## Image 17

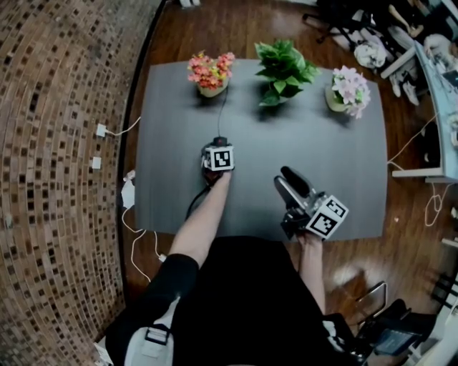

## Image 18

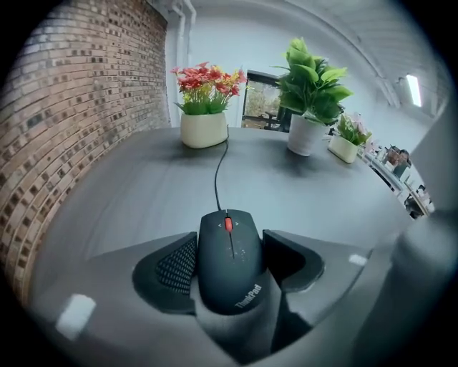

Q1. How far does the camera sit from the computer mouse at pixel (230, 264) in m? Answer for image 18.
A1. 0.067 metres

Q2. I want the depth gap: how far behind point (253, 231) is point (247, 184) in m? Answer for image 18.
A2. 0.093 metres

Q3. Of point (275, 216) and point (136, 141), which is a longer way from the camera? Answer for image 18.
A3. Point (136, 141)

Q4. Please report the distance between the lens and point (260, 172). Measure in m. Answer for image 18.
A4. 0.209 metres

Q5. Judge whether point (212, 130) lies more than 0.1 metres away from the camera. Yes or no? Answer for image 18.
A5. Yes

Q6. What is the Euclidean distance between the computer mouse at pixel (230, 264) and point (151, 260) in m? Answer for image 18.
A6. 0.052 metres

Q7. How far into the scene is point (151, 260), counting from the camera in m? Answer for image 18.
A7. 0.041 metres

